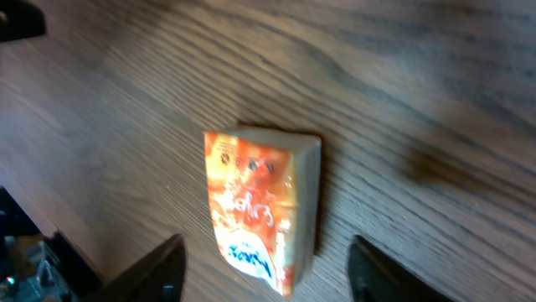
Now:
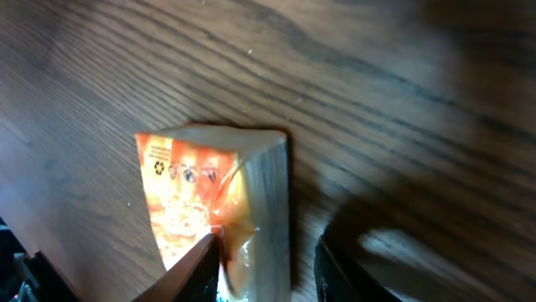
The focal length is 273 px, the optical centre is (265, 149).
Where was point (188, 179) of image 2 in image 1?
[251, 168]
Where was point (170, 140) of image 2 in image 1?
[235, 138]
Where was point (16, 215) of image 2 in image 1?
[35, 196]
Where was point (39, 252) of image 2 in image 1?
[58, 232]
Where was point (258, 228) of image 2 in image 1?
[300, 206]
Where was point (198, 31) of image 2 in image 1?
[254, 56]
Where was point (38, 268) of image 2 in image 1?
[58, 246]
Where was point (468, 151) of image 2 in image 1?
[449, 156]
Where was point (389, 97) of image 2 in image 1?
[399, 118]
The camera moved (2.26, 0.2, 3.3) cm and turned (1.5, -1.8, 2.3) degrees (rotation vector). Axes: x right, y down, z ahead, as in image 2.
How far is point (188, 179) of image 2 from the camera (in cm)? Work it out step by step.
Same point in image 1: (251, 168)
Lens distortion: small
With the camera's turn undone = (251, 168) rotated by (-1.5, 1.8, -2.3) degrees = (260, 176)
Shift in x = 260 - 188 = 72 px
Pixels from centre = 260 - 265 = -5 px
Depth = (focal length * move right - pixels from centre * move ahead) / shift = (273 * 2.26 - (-5) * 3.3) / 72 = (616.98 - (-16.5)) / 72 = 633.48 / 72 = 8.8 cm
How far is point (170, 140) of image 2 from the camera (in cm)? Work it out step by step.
Same point in image 1: (235, 138)
Lens distortion: small
With the camera's turn undone = (235, 138) rotated by (-1.5, 1.8, -2.3) degrees = (243, 146)
Shift in x = 243 - 170 = 73 px
Pixels from centre = 243 - 265 = -22 px
Depth = (focal length * move right - pixels from centre * move ahead) / shift = (273 * 2.26 - (-22) * 3.3) / 73 = (616.98 - (-72.6)) / 73 = 689.58 / 73 = 9.4 cm
